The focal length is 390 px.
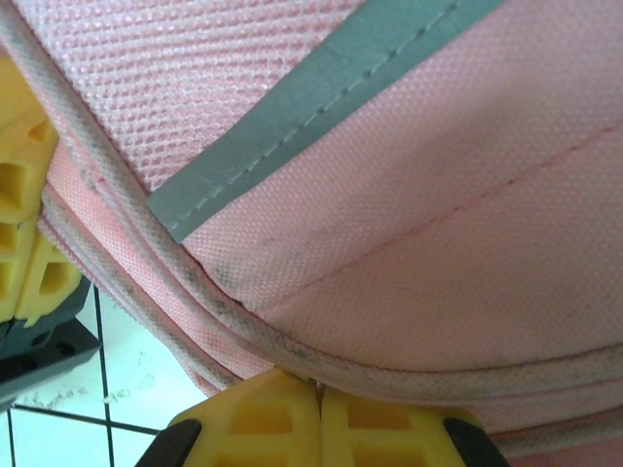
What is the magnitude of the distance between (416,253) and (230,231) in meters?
0.03

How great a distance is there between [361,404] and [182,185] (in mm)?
51

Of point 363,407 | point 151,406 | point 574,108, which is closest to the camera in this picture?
point 574,108

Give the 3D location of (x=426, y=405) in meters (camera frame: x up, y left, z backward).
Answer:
(-0.029, -0.020, -0.067)

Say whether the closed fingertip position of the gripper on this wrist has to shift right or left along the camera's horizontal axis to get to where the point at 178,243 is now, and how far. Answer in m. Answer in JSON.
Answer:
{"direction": "left", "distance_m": 0.026}

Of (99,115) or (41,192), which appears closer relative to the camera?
(99,115)

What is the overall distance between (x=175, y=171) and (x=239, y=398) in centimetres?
4.3

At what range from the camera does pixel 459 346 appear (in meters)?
0.07

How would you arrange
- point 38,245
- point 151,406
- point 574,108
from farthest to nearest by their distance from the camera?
1. point 151,406
2. point 38,245
3. point 574,108

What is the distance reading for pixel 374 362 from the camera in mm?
70

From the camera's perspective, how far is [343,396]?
2.78 inches

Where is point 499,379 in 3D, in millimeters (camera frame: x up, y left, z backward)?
(-24, -32, -64)

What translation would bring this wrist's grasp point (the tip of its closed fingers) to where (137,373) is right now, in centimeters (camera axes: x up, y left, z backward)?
(-4.6, 10.5, -13.2)

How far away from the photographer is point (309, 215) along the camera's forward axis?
62 millimetres

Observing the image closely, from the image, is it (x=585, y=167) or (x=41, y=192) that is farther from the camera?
(x=41, y=192)

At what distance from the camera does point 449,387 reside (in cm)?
6.6

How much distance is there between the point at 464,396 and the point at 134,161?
0.07 metres

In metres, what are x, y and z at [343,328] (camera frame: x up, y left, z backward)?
(-0.017, -0.006, -0.070)

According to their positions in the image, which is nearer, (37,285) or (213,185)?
(213,185)

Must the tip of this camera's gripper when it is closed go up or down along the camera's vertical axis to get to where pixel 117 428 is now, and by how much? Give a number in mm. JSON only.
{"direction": "down", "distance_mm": 83}

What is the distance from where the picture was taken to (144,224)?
6.8 cm

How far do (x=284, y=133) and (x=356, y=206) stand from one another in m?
0.02

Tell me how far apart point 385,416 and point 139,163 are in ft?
0.20

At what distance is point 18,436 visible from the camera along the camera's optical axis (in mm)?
273

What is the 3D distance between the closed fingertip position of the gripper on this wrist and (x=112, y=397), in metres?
0.20

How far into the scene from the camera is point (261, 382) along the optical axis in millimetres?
76

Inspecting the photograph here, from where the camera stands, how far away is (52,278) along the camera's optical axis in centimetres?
10.8
